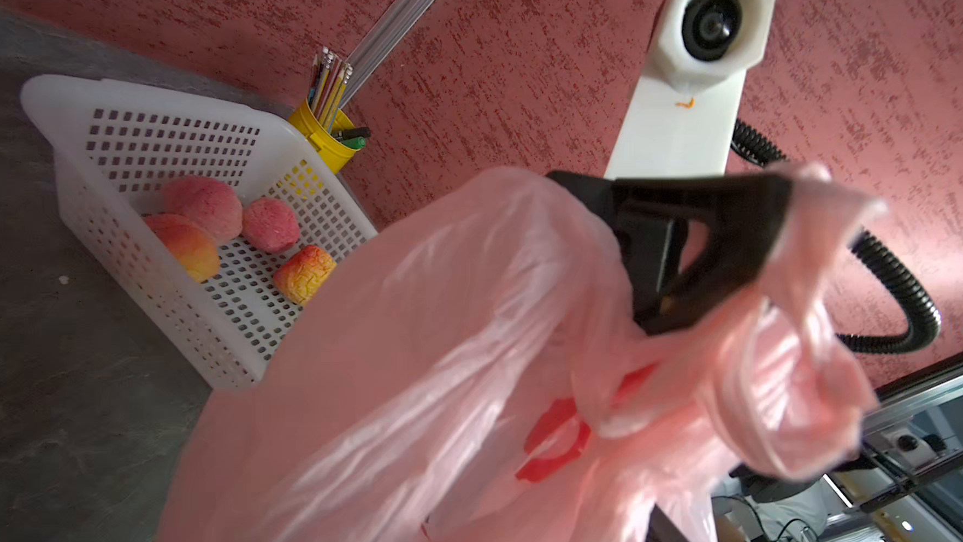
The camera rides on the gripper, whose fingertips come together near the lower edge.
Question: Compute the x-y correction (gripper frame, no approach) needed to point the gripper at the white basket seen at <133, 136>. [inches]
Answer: Left: 13.0 inches and up: 2.7 inches

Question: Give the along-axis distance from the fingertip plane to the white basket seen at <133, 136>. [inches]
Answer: 11.5 inches

